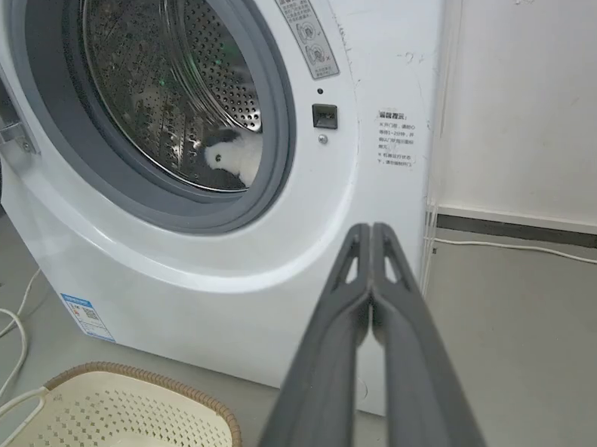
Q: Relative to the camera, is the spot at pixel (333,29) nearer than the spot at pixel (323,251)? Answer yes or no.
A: yes
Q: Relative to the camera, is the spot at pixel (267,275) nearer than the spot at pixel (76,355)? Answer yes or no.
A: yes
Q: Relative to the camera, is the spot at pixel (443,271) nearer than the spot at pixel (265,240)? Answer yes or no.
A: no
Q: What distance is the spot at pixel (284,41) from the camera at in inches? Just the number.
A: 12.1
